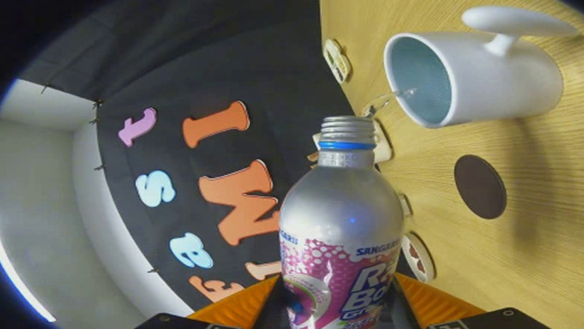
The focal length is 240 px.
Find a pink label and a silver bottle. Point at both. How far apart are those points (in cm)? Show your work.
Pink label: pixel (337, 277), depth ~ 10.3 cm
Silver bottle: pixel (343, 217), depth ~ 9.7 cm
Gap across the image ~ 3.2 cm
Depth gap = 10.3 - 9.7 = 0.6 cm
Straight-line distance = sqrt(gap across the image**2 + depth gap**2) = sqrt(3.2**2 + 0.6**2) = 3.3 cm
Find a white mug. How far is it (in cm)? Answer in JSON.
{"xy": [476, 75], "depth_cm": 7.1}
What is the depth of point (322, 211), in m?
0.098
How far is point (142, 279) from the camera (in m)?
1.152
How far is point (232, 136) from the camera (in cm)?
84.5
